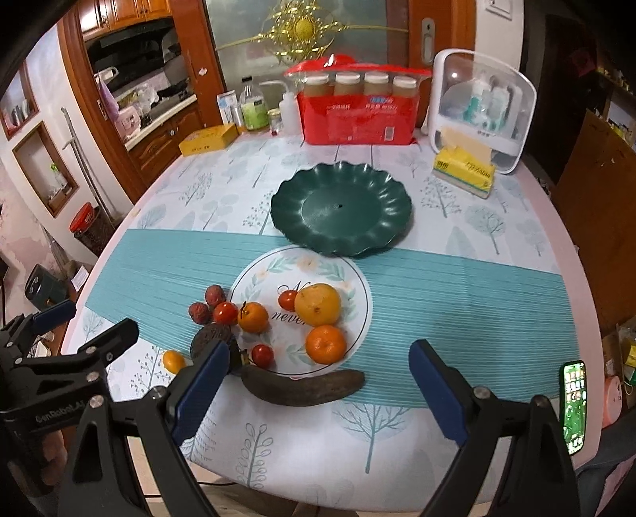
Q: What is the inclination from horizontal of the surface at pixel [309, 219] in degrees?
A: 1 degree
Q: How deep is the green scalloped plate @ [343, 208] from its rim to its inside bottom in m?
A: 0.018m
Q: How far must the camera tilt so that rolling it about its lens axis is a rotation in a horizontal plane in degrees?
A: 37 degrees
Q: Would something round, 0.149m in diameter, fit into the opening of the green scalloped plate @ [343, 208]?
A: Yep
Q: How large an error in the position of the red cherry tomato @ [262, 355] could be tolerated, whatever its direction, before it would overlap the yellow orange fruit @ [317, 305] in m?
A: 0.049m
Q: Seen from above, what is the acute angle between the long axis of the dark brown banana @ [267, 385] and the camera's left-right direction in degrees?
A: 3 degrees
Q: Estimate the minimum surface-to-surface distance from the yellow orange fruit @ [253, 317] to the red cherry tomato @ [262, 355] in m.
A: 0.018m
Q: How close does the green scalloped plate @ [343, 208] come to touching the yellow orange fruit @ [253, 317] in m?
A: 0.111m
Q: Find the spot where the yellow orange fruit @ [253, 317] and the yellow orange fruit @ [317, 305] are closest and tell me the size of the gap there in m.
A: 0.038m
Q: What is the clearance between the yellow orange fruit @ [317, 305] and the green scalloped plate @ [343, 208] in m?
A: 0.071m
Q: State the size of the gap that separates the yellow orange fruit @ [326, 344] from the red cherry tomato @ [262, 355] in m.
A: 0.041m
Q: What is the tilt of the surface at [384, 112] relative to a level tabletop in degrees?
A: 83 degrees
